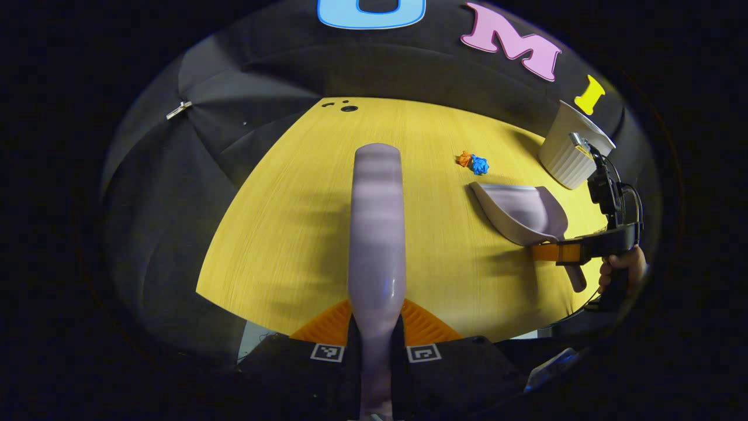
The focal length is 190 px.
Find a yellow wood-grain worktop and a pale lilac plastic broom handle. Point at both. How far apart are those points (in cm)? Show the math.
Yellow wood-grain worktop: pixel (292, 234), depth ≈ 25.9 cm
Pale lilac plastic broom handle: pixel (377, 234), depth ≈ 11.0 cm
Gap across the image ≈ 12.5 cm
Depth gap = 25.9 − 11.0 = 14.9 cm
Total distance = √(gap across the image² + depth gap²) = √(12.5² + 14.9²) = 19.4 cm
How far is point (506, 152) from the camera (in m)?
0.399
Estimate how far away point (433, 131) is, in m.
0.428
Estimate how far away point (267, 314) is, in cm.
18.7
